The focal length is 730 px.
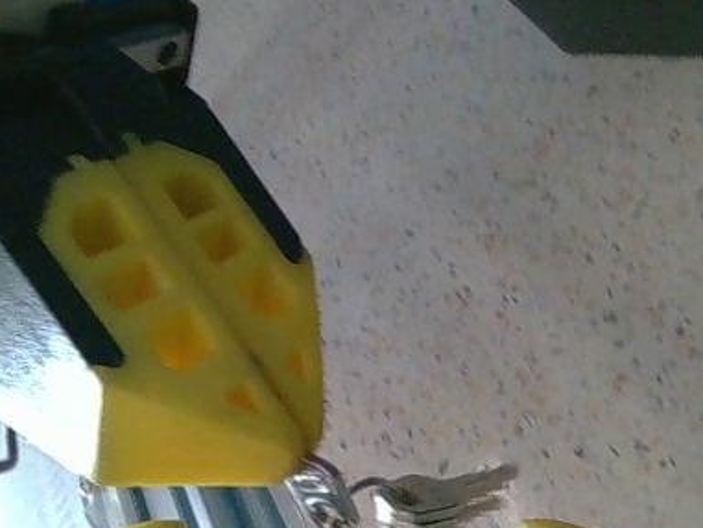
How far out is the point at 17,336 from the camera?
0.121 m

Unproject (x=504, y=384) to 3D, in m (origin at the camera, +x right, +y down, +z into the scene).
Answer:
(0.049, 0.039, 0.229)

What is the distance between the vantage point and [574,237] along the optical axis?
227 mm

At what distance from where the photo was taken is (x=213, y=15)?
46.0 centimetres

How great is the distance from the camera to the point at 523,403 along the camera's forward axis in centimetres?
22.2

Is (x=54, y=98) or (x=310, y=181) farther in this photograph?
(x=310, y=181)

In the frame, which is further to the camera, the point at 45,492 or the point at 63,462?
the point at 45,492

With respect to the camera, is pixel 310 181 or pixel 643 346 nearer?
pixel 643 346

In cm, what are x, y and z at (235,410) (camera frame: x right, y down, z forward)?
(-1.9, 2.4, 11.9)

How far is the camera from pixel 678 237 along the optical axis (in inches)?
7.99

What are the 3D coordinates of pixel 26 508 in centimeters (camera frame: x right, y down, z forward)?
(-21.0, 15.8, 45.6)

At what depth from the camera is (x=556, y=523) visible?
0.284 feet

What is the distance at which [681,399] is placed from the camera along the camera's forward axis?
0.621 ft

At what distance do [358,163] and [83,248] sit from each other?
0.202 metres

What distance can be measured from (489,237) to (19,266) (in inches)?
6.77

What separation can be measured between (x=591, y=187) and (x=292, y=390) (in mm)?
140

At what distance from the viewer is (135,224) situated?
0.124 meters

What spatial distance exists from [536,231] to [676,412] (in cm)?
7.4

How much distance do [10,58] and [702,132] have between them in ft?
0.586

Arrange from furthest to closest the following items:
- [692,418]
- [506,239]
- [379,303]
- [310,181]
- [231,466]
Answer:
1. [310,181]
2. [379,303]
3. [506,239]
4. [692,418]
5. [231,466]

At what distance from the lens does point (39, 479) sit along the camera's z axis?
45.4cm

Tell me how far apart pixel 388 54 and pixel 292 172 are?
7.1 centimetres

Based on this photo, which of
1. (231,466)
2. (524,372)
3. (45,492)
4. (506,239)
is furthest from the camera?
(45,492)
